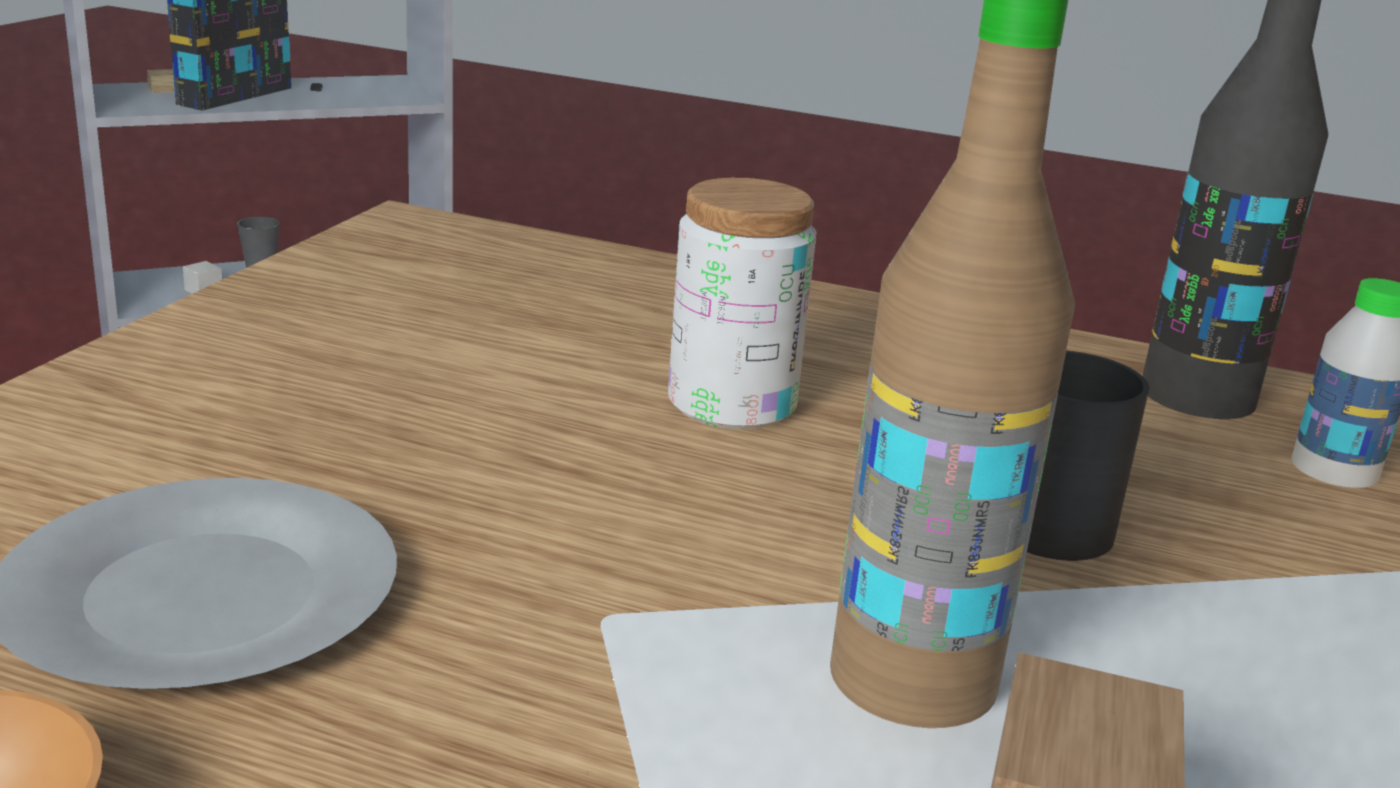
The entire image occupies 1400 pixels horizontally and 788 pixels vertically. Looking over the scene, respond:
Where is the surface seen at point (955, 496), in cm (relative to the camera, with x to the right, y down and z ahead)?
(10.1, 4.0, 55.1)

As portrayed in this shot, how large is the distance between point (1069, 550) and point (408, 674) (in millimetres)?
347

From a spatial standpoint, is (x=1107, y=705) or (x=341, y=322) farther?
(x=341, y=322)

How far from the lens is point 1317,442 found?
0.840m

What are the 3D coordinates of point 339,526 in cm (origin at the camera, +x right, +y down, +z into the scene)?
(-17.8, 6.5, 69.1)

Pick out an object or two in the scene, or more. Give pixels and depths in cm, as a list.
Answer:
- jar [741,302]: 80.8 cm
- plate [192,582]: 65.1 cm

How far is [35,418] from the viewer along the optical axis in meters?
0.796

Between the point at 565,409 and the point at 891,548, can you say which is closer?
the point at 891,548

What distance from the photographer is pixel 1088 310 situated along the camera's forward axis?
136.85 inches

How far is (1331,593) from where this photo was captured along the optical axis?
2.376 feet

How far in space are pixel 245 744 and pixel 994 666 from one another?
1.021ft

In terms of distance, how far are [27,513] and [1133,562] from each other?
1.867 feet

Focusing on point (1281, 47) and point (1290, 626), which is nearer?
point (1290, 626)

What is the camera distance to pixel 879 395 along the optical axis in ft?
1.833

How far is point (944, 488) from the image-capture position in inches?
21.67

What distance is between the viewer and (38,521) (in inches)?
27.43

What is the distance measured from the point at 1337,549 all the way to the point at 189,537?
0.607 m

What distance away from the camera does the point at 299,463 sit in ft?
2.528
